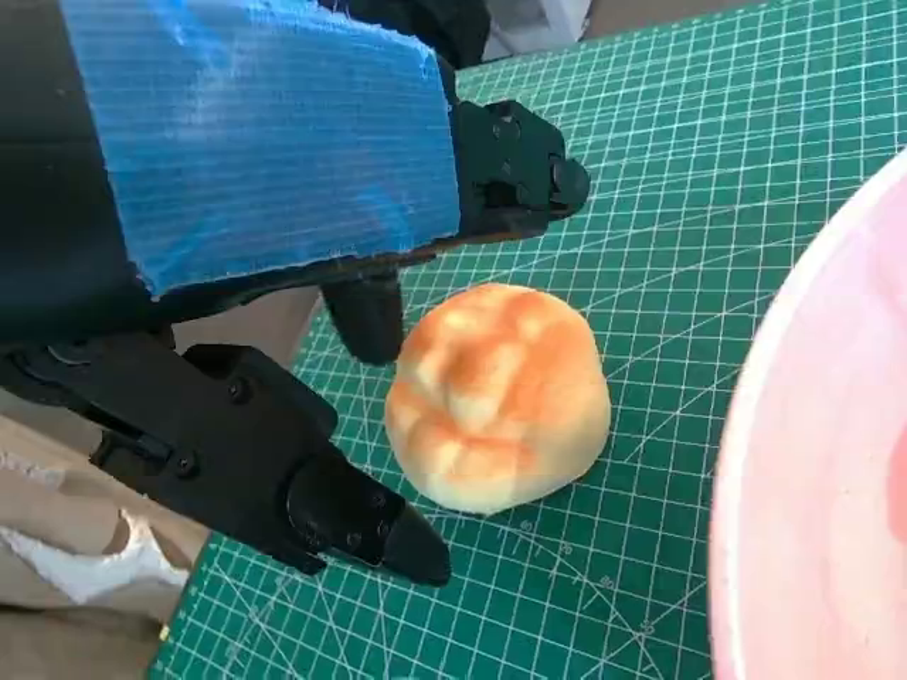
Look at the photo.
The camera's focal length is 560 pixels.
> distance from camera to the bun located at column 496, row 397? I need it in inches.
6.5 inches.
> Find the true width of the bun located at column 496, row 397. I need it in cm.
7.4 centimeters.
